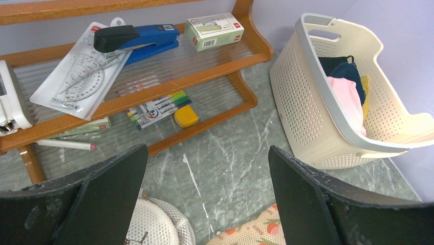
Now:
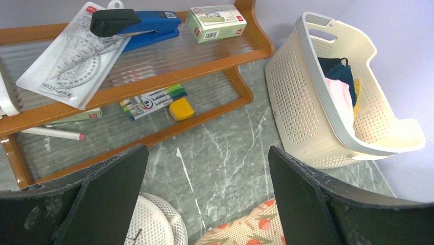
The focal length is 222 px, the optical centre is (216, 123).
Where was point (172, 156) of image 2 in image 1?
[179, 162]
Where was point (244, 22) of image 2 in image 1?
[241, 28]
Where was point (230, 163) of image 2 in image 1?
[236, 167]
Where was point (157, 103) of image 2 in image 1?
[163, 111]
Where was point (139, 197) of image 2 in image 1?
[145, 201]
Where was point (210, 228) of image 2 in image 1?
[218, 233]
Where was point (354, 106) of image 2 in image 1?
[363, 103]
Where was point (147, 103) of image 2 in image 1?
[153, 112]
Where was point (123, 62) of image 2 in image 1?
[128, 74]
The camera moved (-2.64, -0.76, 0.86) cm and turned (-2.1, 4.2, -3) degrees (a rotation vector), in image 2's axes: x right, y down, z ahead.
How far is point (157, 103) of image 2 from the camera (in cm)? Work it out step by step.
Same point in image 1: (163, 111)
Lens distortion: small
Corrected for the turn = (163, 111) rotated by (2.1, -4.2, 3) degrees = (146, 99)
Parallax in x = 146 - 157 = -11 px
Pixels from centre = 146 - 216 = -70 px
Depth = (focal length * move right - pixels from centre * move ahead) / parallax = (222 * (-2.64) - (-70) * 0.86) / (-11) = (-586.08 - (-60.2)) / (-11) = -525.88 / (-11) = 47.8 cm
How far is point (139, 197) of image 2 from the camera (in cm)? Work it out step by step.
Same point in image 1: (145, 201)
Lens distortion: small
Corrected for the turn = (145, 201) rotated by (2.1, -4.2, 3) degrees = (124, 190)
Parallax in x = 124 - 139 = -15 px
Pixels from centre = 124 - 216 = -92 px
Depth = (focal length * move right - pixels from centre * move ahead) / parallax = (222 * (-2.64) - (-92) * 0.86) / (-15) = (-586.08 - (-79.12)) / (-15) = -506.96 / (-15) = 33.8 cm
